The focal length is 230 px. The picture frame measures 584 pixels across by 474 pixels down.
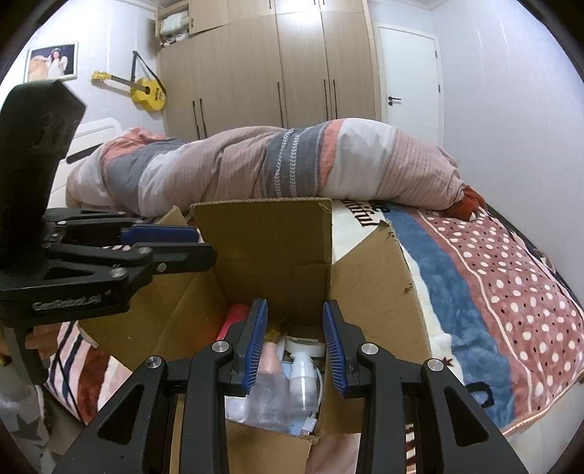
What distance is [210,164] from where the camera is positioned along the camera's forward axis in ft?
1.897

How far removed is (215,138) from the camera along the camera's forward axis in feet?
1.964

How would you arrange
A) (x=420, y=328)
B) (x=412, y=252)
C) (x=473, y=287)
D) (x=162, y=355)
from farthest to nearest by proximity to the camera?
(x=412, y=252) → (x=473, y=287) → (x=162, y=355) → (x=420, y=328)

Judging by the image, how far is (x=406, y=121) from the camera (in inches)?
82.25

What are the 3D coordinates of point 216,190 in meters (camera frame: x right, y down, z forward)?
(-0.217, -0.172, 0.621)

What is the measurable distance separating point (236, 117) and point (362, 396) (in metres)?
2.236

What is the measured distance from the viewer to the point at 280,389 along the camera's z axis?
17.0 centimetres

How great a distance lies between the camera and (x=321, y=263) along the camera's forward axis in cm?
21.1

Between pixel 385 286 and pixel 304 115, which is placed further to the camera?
pixel 304 115

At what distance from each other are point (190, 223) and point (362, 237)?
50.1 centimetres

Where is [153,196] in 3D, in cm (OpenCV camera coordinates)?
(-43.2, -16.6, 60.1)

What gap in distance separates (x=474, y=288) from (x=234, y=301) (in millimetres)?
370

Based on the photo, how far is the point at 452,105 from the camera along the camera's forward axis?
169.6 cm

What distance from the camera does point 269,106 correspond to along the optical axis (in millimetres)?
1741

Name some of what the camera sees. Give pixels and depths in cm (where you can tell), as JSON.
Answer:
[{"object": "wardrobe", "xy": [274, 73], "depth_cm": 155.5}, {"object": "open cardboard box", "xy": [369, 277], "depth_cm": 14.8}, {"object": "clear bottle", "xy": [268, 387]}]

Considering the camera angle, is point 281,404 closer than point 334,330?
No

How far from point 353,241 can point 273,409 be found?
13.89 inches

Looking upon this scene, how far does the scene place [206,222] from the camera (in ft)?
0.666
